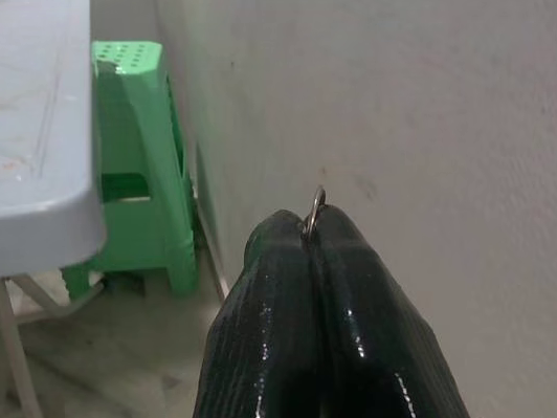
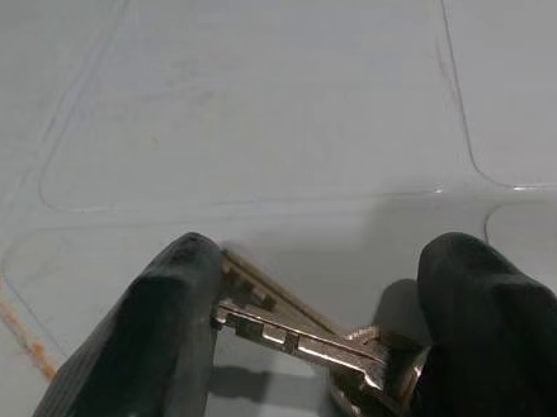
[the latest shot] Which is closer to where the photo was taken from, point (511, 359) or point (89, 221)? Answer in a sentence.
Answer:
Pretty sure it's point (511, 359).
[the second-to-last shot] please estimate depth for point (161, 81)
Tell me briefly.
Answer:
Around 86.6 cm.
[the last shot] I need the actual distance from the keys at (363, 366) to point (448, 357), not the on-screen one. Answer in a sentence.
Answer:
That's roughly 1.5 cm.
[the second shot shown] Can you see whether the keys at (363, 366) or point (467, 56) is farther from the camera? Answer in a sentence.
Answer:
Point (467, 56) lies farther out.
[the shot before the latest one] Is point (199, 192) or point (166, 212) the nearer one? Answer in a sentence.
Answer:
Pretty sure it's point (166, 212).
